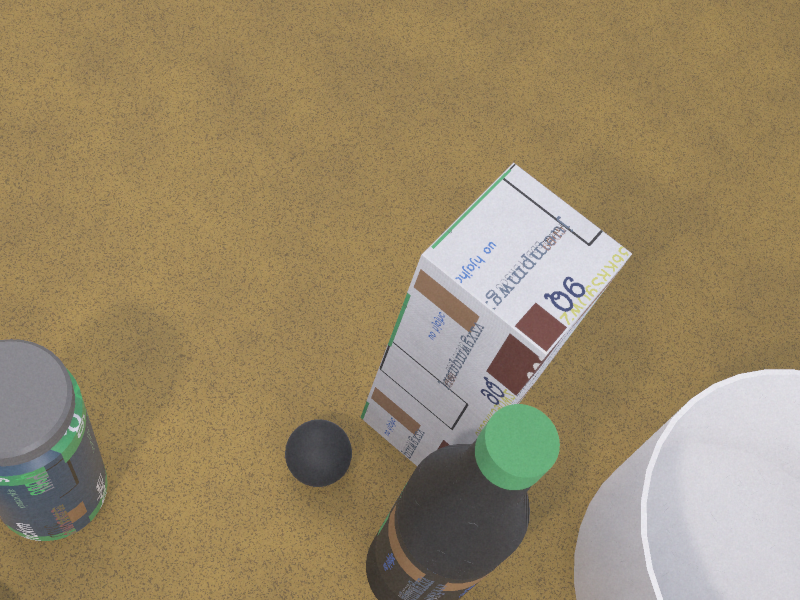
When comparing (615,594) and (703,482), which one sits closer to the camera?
(615,594)

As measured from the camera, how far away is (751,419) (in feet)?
2.006

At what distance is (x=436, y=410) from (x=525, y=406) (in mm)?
153

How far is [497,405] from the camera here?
48.7cm

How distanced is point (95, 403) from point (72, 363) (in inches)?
1.20

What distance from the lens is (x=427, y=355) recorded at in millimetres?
501

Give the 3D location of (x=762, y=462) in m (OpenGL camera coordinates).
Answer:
(0.240, -0.107, -0.650)

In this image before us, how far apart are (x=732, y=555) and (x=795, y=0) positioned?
51.1 cm

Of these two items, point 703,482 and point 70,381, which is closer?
point 70,381

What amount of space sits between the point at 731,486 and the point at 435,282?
305 mm

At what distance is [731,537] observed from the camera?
0.623 meters

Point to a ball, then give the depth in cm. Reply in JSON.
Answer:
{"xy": [318, 453], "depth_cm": 56.7}

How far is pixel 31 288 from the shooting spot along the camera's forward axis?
625 mm

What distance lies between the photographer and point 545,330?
43.0 cm

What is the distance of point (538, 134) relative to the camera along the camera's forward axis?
2.461ft

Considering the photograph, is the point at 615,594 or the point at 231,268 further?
the point at 231,268

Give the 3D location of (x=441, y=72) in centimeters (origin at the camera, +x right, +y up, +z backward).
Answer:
(3.2, 17.6, -76.2)

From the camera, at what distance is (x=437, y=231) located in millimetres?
695

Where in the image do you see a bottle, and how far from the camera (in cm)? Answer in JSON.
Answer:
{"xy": [462, 510], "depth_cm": 42.5}
